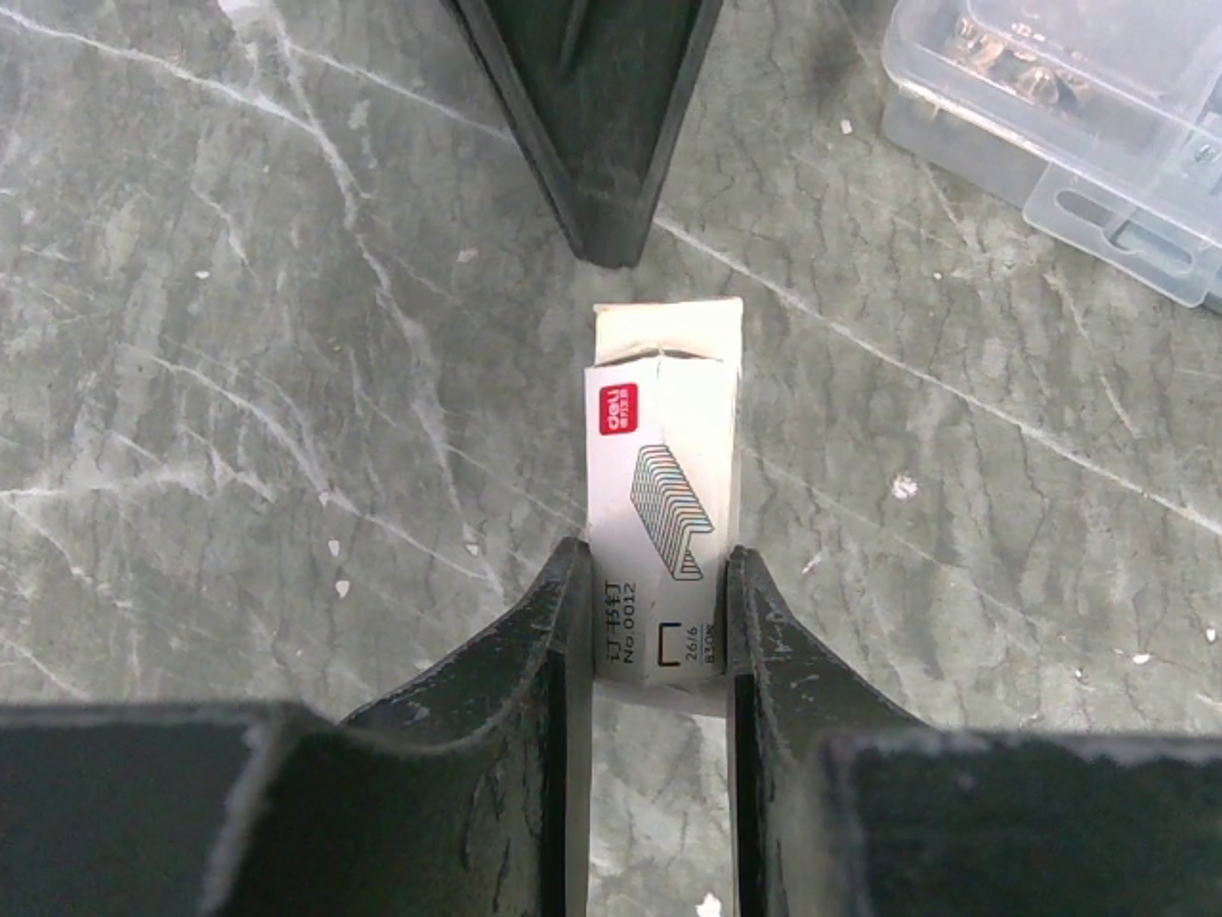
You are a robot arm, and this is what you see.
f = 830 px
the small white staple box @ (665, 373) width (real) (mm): 25
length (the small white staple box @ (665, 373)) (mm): 70
